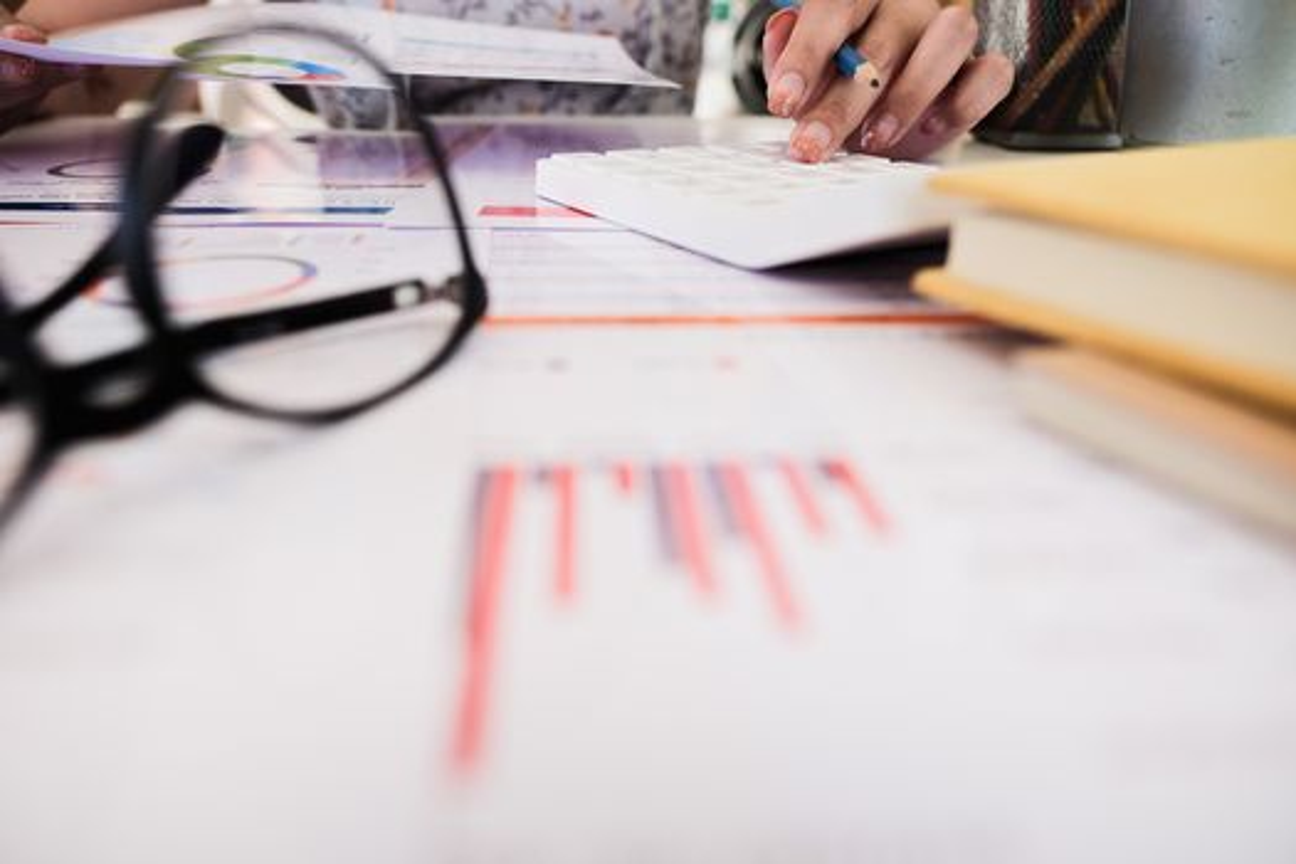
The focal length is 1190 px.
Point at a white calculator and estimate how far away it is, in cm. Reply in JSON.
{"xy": [749, 201], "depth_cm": 45.0}
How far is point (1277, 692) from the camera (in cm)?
24.7
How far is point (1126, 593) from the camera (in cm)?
26.5
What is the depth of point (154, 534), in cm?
27.8
